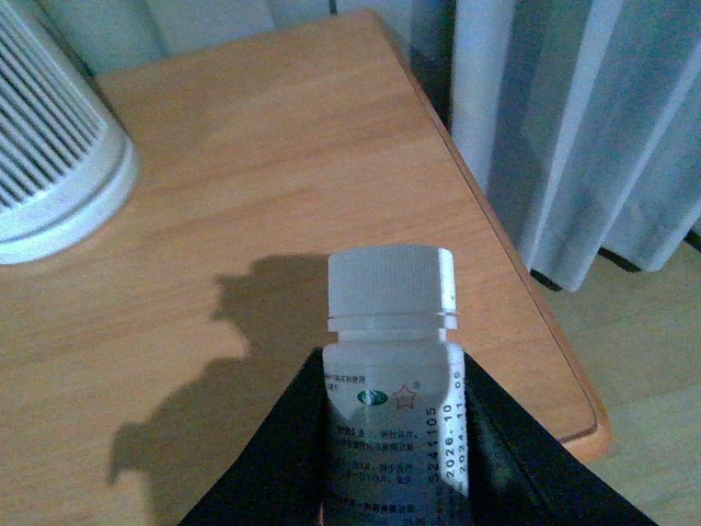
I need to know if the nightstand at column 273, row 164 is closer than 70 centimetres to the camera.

Yep.

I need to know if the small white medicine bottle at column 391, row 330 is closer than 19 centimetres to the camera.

Yep.

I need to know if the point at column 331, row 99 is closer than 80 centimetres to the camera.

Yep.

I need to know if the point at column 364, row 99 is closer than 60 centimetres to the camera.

Yep.

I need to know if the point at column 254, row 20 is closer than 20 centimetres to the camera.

Nope.

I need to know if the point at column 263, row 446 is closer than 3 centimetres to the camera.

Nope.

